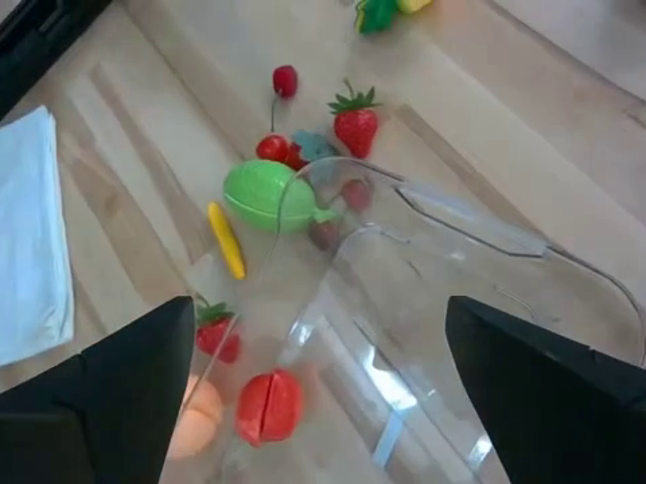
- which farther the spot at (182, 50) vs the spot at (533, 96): the spot at (182, 50)
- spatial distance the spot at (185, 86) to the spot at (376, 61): 0.170 m
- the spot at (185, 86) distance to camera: 0.384 m
